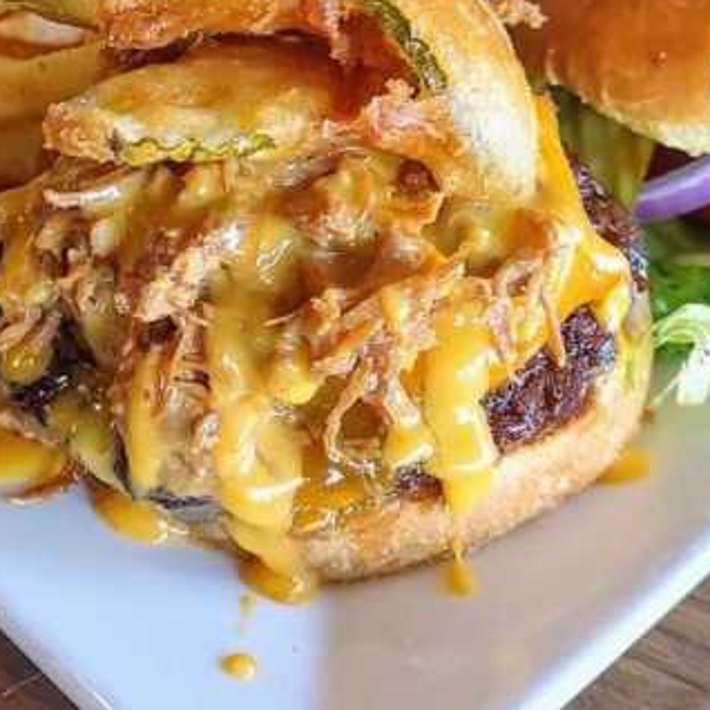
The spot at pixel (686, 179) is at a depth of 49.3 centimetres.
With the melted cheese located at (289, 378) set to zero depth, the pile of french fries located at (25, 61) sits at 9.2 centimetres.
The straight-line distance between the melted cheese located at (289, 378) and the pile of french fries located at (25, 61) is 12.1 centimetres.
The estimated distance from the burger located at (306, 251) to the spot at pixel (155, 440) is 4.3 centimetres.
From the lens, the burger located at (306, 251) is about 41.0 centimetres away.
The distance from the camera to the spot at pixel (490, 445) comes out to 40.4 centimetres.
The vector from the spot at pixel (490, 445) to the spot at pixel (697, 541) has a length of 4.2 centimetres.
